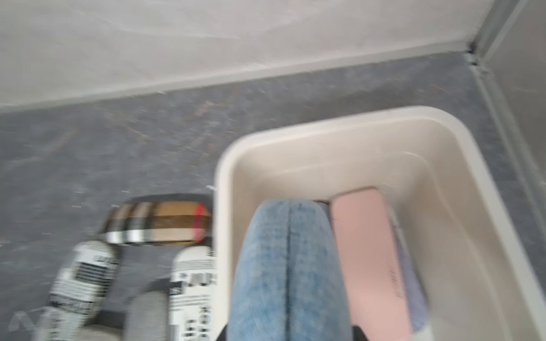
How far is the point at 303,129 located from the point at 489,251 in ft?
0.593

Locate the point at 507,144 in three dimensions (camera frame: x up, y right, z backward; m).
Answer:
(0.038, 0.368, -0.390)

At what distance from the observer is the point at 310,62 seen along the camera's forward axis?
52.0cm

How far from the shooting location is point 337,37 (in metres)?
0.489

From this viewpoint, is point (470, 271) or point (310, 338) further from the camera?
point (470, 271)

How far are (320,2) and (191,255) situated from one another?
41.5cm

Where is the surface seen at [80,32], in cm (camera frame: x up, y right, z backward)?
(21.8, -32.4, -49.7)

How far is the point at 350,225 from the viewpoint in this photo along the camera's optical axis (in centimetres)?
30.7

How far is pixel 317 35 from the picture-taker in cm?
48.9

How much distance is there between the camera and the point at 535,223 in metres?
0.330

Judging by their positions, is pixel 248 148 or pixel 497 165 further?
pixel 497 165

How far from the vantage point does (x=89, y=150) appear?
525 mm

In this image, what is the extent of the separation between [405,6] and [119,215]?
549mm

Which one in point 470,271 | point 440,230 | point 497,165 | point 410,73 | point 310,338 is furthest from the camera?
point 410,73

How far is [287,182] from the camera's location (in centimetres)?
30.4

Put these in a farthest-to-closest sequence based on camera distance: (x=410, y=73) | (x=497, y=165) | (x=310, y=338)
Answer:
(x=410, y=73), (x=497, y=165), (x=310, y=338)

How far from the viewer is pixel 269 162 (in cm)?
27.4

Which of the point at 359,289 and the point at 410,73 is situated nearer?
the point at 359,289

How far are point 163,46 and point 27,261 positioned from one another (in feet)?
1.300

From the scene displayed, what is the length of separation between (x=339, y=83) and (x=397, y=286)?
344 mm

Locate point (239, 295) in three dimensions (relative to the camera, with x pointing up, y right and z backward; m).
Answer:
(-0.030, -0.008, -0.069)

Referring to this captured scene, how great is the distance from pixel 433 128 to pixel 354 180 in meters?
0.100

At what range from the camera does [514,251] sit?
17.7cm
